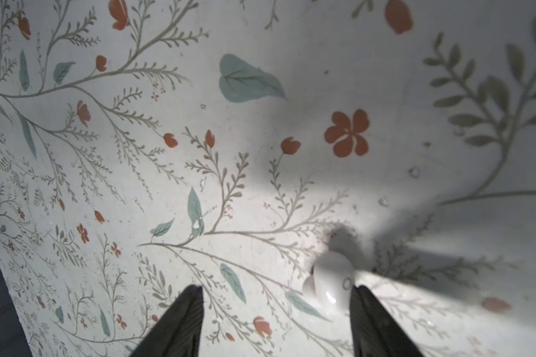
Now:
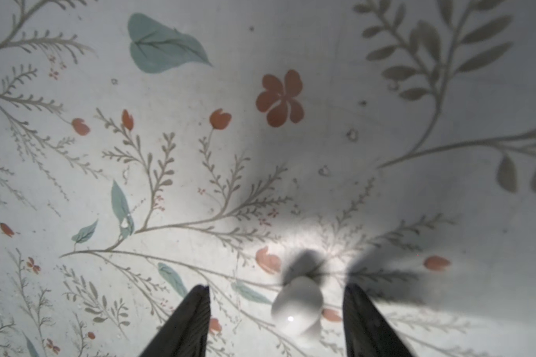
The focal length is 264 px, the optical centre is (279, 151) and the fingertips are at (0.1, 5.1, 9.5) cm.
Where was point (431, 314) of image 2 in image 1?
[487, 356]
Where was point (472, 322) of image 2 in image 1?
out of view
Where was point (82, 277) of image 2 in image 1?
[154, 265]
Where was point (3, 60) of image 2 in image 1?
[117, 83]
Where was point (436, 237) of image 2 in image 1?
[497, 279]
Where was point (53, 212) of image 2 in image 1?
[138, 208]
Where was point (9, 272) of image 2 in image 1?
[95, 252]
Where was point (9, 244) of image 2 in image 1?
[99, 229]
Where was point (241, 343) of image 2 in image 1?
[289, 349]
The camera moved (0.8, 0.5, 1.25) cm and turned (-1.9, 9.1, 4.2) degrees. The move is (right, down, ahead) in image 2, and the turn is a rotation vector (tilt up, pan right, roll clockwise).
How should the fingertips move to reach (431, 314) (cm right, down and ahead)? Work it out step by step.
In image 1: (487, 356)
Lens distortion: small
Without the rotation = (487, 356) rotated by (1.9, -9.1, -4.2) degrees = (434, 310)
Shift in y = 310 − 314 = -4 px, too small to triangulate
Depth ≈ 8.9 cm
Right of the camera ≈ 5.2 cm
Down from the camera ≈ 5.2 cm
From the fingertips = (right, down, depth) − fingertips = (5.2, 5.2, 8.9) − (0.1, 5.1, 9.5) = (5.1, 0.1, -0.6) cm
Between the fingers? no
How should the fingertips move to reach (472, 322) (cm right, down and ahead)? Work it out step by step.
In image 1: out of view, so can't triangulate
Depth ≈ 8.6 cm
Right of the camera ≈ 6.3 cm
Down from the camera ≈ 5.2 cm
From the fingertips = (right, down, depth) − fingertips = (6.3, 5.2, 8.6) − (0.1, 5.1, 9.5) = (6.2, 0.1, -0.9) cm
Between the fingers? no
